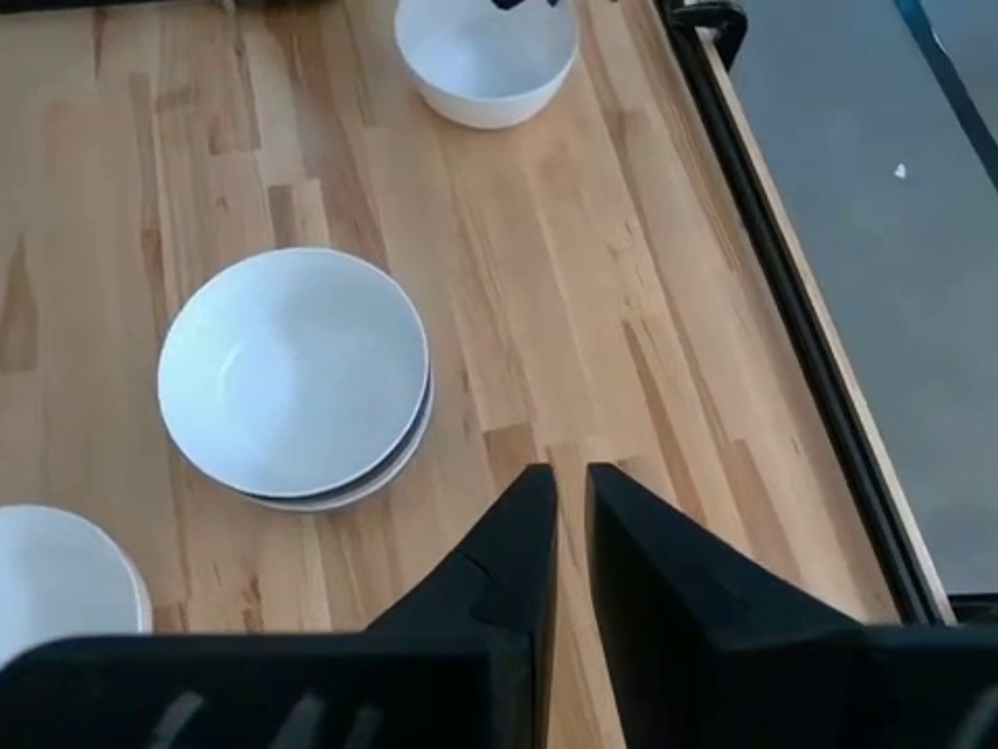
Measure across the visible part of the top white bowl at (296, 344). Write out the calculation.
Real size ≈ 16.4 cm
Edges: (199, 467), (388, 277)
Size in pixels = √((388 - 199)² + (467 - 277)²) = 268 px
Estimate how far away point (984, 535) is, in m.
1.462
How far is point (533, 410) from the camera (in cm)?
53.9
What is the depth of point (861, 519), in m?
0.538
